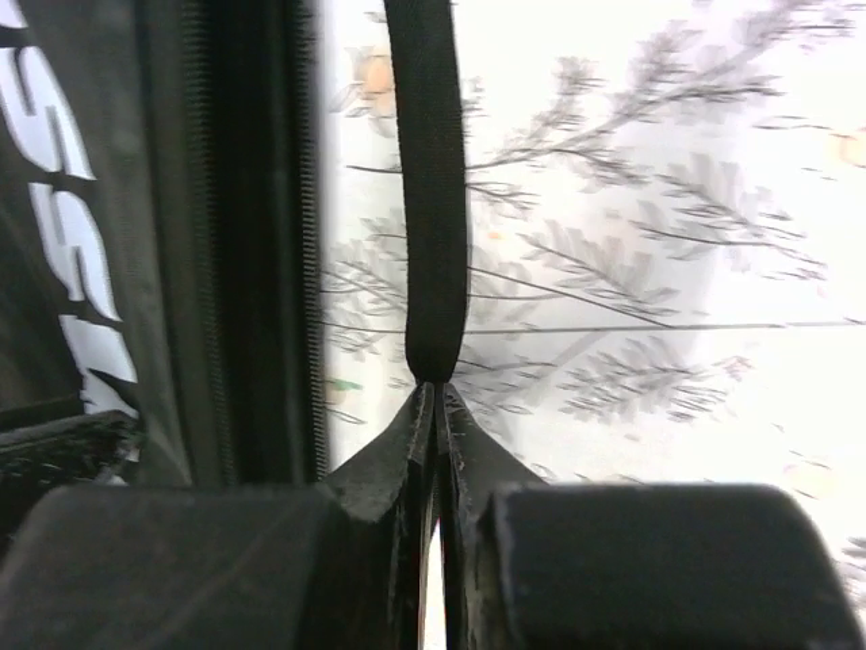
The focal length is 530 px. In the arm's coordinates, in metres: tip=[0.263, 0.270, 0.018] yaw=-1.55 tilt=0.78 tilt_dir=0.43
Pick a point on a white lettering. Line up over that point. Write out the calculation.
White lettering: pixel (34, 104)
Where the gripper would land: (432, 399)
Gap right in the image ≈ -0.128 m
Gap up in the image ≈ 0.089 m
Image right, in the arm's axes = (cos(yaw), sin(yaw)) = (cos(-1.55), sin(-1.55)) = (0.021, -1.000)
Image up, in the arm's axes = (-sin(yaw), cos(yaw)) = (1.000, 0.021)
Move = gap right * image right + gap up * image up = -0.128 * (0.021, -1.000) + 0.089 * (1.000, 0.021) = (0.086, 0.130) m
New position = tip + move = (0.263, 0.270) + (0.086, 0.130) = (0.349, 0.400) m
Length of the move = sqrt(0.086^2 + 0.130^2) = 0.156 m
Lined up before moving (within 0.02 m)? 0.156 >= 0.02, so no
